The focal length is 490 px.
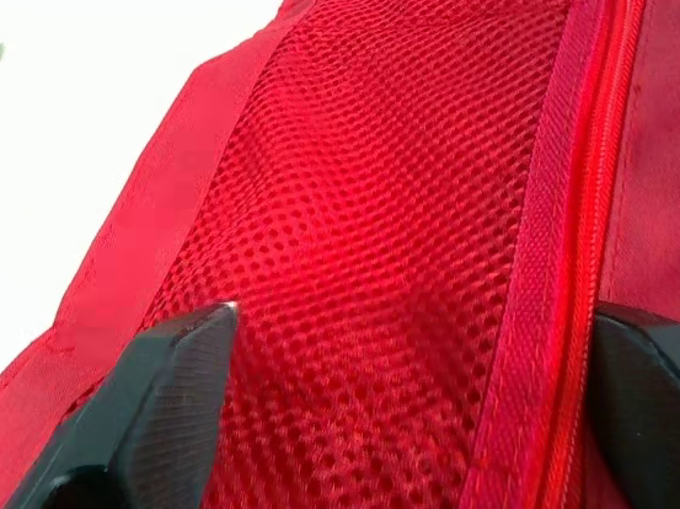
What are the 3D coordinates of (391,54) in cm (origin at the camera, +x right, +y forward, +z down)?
(1.6, 14.9, -6.1)

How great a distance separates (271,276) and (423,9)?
0.335 ft

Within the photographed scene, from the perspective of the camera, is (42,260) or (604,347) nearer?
(604,347)

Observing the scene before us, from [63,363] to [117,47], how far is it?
204 millimetres

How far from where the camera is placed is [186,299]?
0.392ft

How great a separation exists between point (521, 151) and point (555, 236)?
2.5 cm

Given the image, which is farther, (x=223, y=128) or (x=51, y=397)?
(x=223, y=128)

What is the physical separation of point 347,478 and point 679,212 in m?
0.086

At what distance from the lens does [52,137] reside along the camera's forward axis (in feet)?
0.754

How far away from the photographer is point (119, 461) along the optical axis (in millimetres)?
58

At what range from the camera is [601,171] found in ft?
0.334

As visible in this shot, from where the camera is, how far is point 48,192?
200 mm

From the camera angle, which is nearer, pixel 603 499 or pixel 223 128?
pixel 603 499

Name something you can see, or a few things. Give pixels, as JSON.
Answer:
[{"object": "mesh panel", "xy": [363, 220]}]

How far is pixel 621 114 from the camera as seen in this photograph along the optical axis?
0.111 m

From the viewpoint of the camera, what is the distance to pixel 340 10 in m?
0.172

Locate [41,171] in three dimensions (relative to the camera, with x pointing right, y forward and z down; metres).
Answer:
(-0.129, 0.213, -0.036)

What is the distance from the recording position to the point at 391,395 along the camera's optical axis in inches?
3.59
